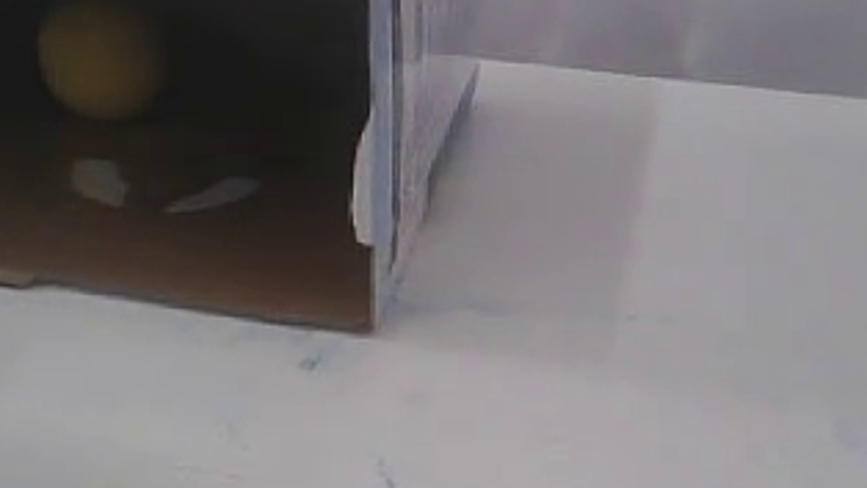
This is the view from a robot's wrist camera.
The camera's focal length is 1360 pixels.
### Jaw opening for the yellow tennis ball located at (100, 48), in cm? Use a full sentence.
To grasp the yellow tennis ball located at (100, 48), the gripper must open about 5.6 centimeters.

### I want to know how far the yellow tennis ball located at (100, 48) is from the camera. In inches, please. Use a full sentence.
Along the camera's viewing axis, the yellow tennis ball located at (100, 48) is 24.0 inches out.

